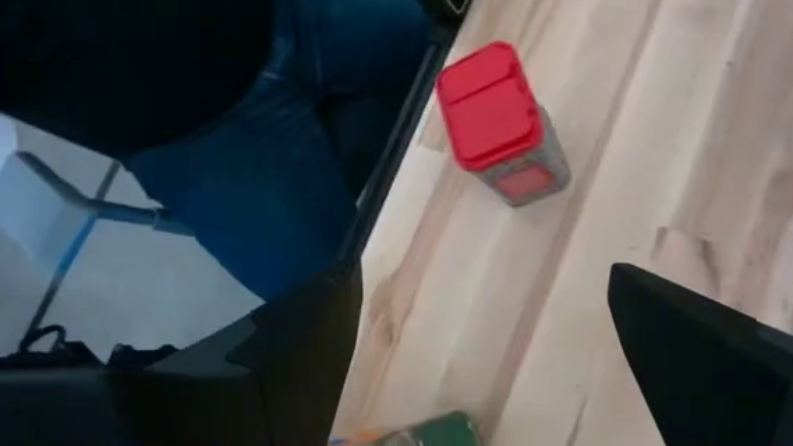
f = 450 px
**What forward advance puts the fingertips level with the lid at (487, 99) (millimeters)? Reply in plain English.**
140 mm forward.

**What vertical offset, in the gripper frame, lies between the lid at (487, 99) and the gripper's approach axis (millimeters)? Reply in plain English.**
24 mm up in the tool frame.

